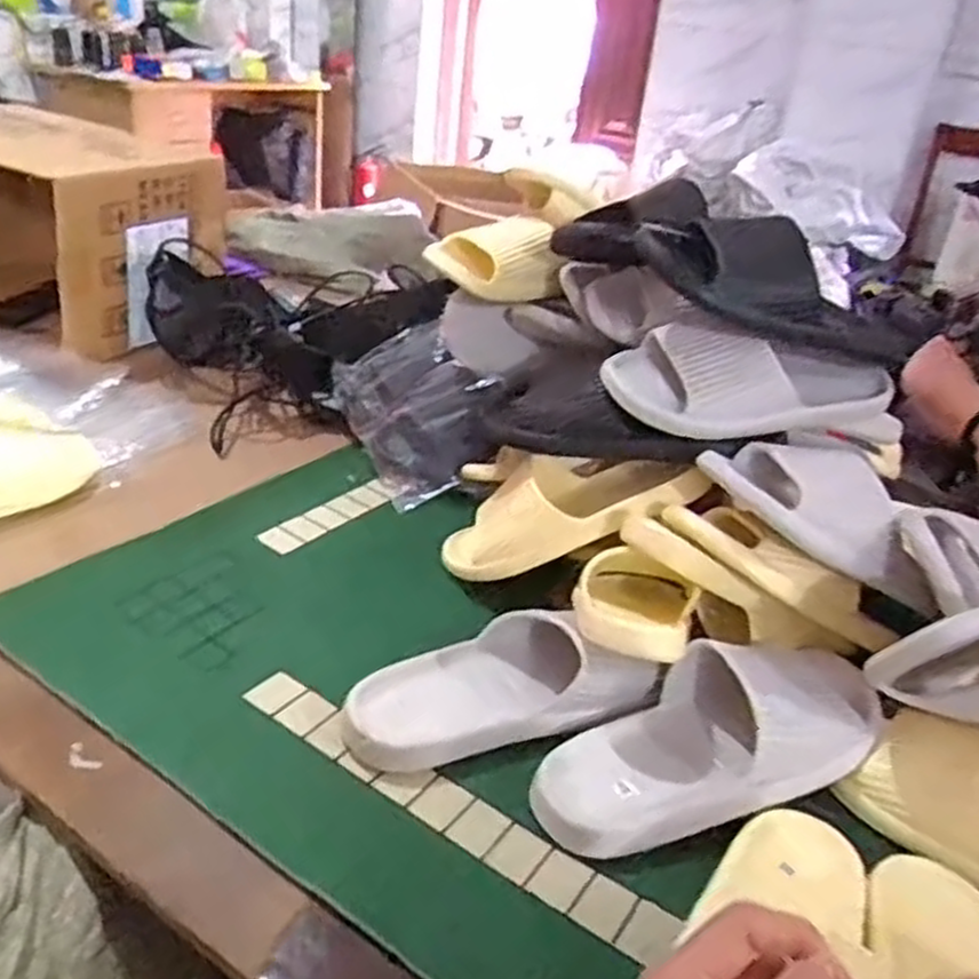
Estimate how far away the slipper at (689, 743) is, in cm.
65.2
